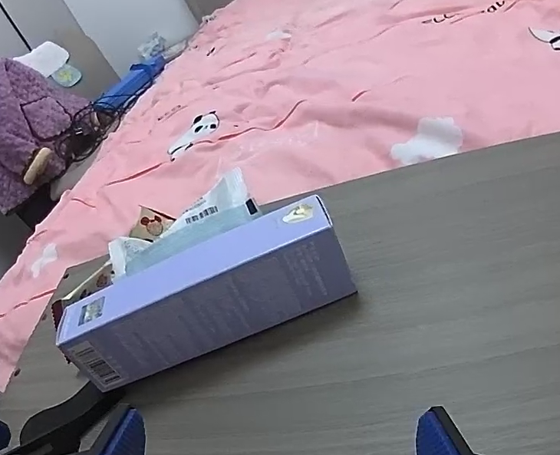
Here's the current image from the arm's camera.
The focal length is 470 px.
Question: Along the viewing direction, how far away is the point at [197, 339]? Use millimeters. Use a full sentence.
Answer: In this image, the depth of the point at [197, 339] is roughly 229 mm.

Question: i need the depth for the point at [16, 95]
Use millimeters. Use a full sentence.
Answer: The point at [16, 95] is at a depth of 1284 mm.

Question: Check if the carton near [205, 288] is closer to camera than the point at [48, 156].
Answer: Yep

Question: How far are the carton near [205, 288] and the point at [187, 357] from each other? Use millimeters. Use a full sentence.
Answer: The distance of the carton near [205, 288] from the point at [187, 357] is about 45 mm.

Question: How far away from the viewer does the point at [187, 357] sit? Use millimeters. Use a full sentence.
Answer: The distance from the camera to the point at [187, 357] is 234 mm.

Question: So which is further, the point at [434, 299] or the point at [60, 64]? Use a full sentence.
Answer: Of the point at [434, 299] and the point at [60, 64], the one farther from the camera is the point at [60, 64].

